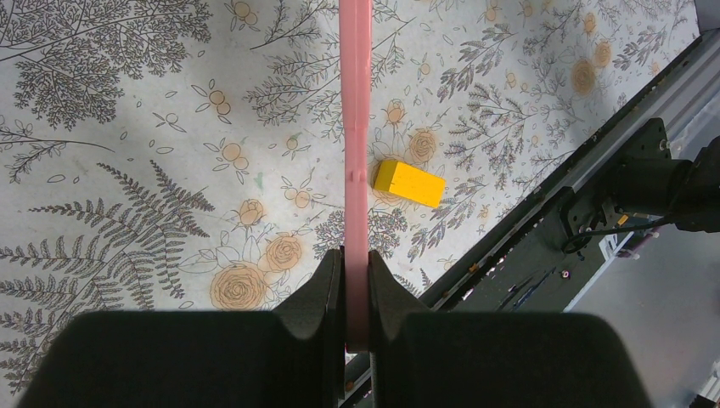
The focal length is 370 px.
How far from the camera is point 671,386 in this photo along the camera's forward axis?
572mm

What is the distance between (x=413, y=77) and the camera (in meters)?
0.30

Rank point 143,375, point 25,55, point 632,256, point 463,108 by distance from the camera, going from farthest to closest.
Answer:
point 632,256 → point 463,108 → point 25,55 → point 143,375

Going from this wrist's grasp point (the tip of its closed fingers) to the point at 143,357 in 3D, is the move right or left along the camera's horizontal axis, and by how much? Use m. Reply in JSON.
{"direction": "left", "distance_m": 0.017}

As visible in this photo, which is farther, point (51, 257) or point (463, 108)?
point (463, 108)

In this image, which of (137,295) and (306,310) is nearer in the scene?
(306,310)

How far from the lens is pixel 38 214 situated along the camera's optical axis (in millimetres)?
211

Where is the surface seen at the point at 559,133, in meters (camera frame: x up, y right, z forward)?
(0.080, 0.214, 0.391)

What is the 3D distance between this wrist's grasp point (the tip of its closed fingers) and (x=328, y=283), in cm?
4.8

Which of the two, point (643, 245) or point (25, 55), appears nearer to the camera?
point (25, 55)

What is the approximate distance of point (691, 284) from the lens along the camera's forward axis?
557mm

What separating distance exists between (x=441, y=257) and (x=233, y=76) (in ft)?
0.76

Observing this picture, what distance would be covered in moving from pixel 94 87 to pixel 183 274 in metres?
0.13

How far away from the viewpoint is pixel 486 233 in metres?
0.37

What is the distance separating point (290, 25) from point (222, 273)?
18.3cm

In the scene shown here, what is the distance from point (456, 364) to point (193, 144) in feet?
0.81

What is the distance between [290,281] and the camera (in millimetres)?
282

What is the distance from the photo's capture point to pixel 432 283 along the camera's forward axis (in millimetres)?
342

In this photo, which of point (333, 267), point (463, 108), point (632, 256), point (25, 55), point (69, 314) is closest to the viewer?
point (333, 267)

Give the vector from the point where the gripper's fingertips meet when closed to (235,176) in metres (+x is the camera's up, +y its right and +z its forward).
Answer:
(0.041, -0.086, 0.106)

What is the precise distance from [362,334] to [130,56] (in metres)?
0.22

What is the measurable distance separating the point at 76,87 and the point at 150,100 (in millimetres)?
38

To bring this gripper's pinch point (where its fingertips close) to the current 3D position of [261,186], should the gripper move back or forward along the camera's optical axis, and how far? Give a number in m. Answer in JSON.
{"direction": "forward", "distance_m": 0.114}

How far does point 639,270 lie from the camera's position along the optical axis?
1.601 feet

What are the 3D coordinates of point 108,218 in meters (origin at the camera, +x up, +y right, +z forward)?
(-0.007, -0.158, 0.226)

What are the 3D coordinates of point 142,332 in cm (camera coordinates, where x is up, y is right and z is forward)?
(-1.1, -2.0, 3.3)

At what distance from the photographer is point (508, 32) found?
34.2 centimetres
